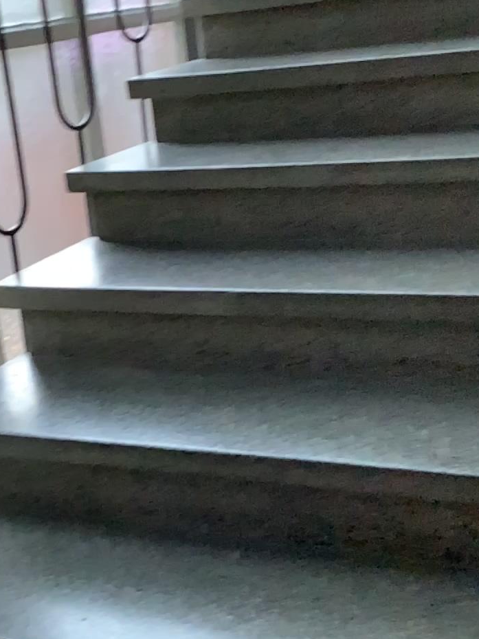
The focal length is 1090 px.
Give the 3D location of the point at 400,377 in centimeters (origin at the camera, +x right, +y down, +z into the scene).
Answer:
(26, 9, 182)

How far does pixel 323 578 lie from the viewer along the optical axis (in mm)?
1558

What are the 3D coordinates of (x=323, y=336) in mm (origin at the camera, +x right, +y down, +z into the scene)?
(142, 28, 1890)

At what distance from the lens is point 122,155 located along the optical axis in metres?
2.51

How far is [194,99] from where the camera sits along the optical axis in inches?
96.6

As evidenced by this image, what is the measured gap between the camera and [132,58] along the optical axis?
2989 mm

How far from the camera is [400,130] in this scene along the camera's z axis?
2174 millimetres

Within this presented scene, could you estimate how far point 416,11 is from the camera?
8.39 ft

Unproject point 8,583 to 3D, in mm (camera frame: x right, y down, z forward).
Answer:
(-345, 395, 1620)

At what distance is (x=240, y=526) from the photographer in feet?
5.51

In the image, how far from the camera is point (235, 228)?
222 cm

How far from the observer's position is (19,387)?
1.95 metres
